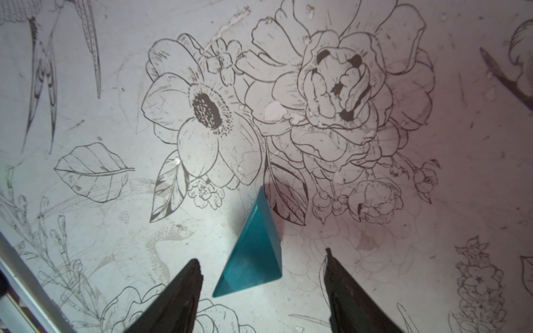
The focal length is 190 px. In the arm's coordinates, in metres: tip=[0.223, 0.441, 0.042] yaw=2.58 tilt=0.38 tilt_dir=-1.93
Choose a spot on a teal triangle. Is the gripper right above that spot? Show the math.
Teal triangle: at (254, 254)
Where the gripper would land: (263, 268)
Offset right in the image: about -0.005 m
Offset up in the image: about 0.008 m
Image right, in the arm's axes = (cos(yaw), sin(yaw)) = (cos(2.58), sin(2.58)) = (-0.846, 0.533)
Image up, in the arm's axes = (-sin(yaw), cos(yaw)) = (-0.533, -0.846)
Move = offset right * image right + offset up * image up = -0.005 * (-0.846, 0.533) + 0.008 * (-0.533, -0.846) = (0.000, -0.009) m
New position = tip + move = (0.223, 0.441) + (0.000, -0.009) = (0.223, 0.432) m
Distance to move = sqrt(0.000^2 + (-0.009)^2) = 0.009 m
Lined up (within 0.02 m)? 0.009 < 0.02, so yes
